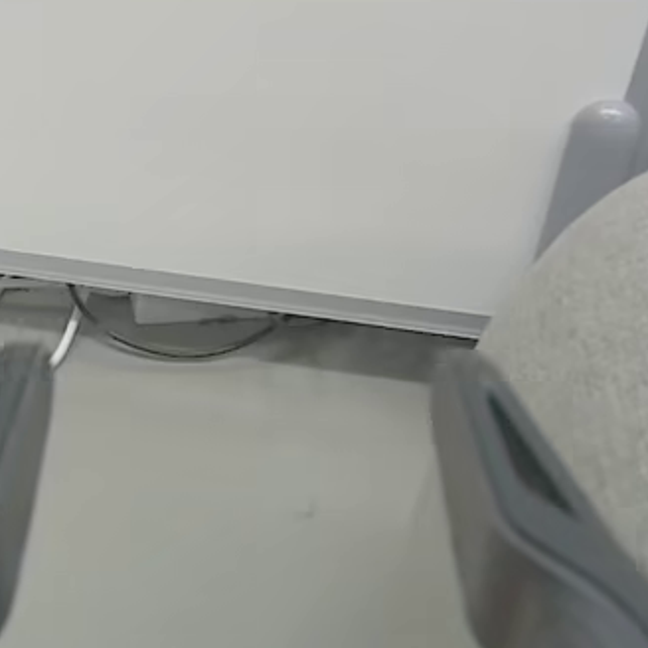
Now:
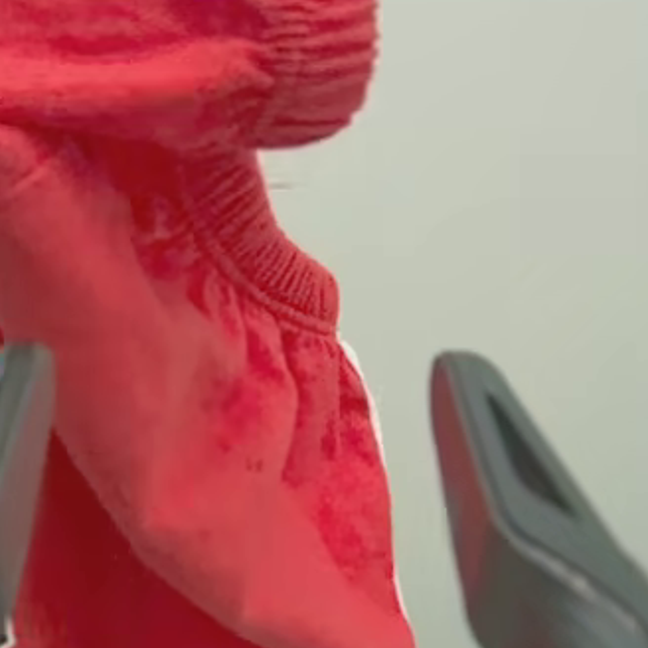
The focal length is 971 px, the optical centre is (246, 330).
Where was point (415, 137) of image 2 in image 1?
out of view
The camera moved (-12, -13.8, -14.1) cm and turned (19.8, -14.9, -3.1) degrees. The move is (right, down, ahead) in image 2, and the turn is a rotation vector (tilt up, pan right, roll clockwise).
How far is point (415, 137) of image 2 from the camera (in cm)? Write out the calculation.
Match in image 1: out of view, so can't triangulate
Estimated depth ~ 69.0 cm
